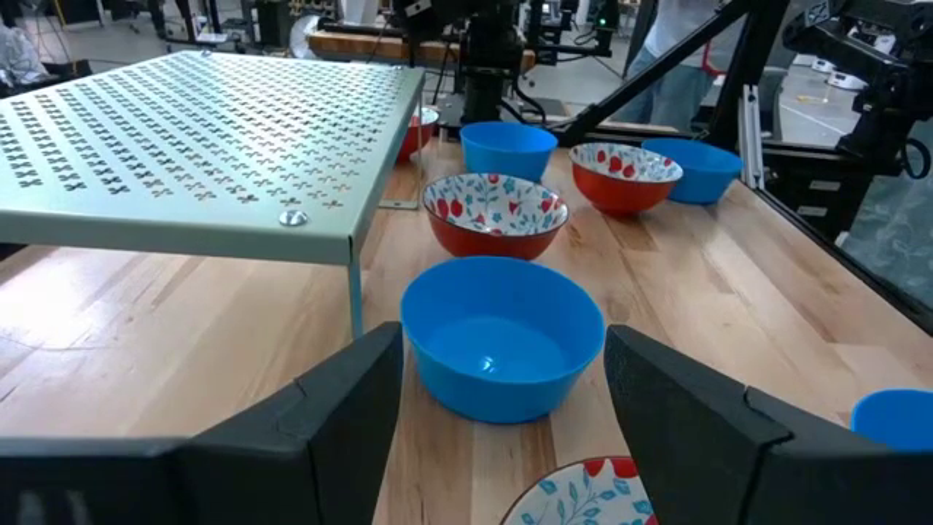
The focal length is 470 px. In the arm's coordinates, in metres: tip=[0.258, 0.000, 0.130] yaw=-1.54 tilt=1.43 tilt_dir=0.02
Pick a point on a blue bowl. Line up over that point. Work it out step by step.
Blue bowl: pixel (500, 336)
Where the gripper would land: below the image
Gap right in the image: about 0.021 m
Gap up in the image: about 0.180 m
Image right, in the arm's axes = (cos(yaw), sin(yaw)) = (cos(-1.54), sin(-1.54)) = (0.031, -1.000)
Image up, in the arm's axes = (-sin(yaw), cos(yaw)) = (1.000, 0.031)
Move = gap right * image right + gap up * image up = 0.021 * (0.031, -1.000) + 0.180 * (1.000, 0.031) = (0.181, -0.015) m
Target = tip + move = (0.258, 0.000) + (0.181, -0.015) = (0.439, -0.015) m
Distance to move = sqrt(0.181^2 + (-0.015)^2) = 0.182 m
Lined up before the move (within 0.02 m)? 0.182 >= 0.02, so no
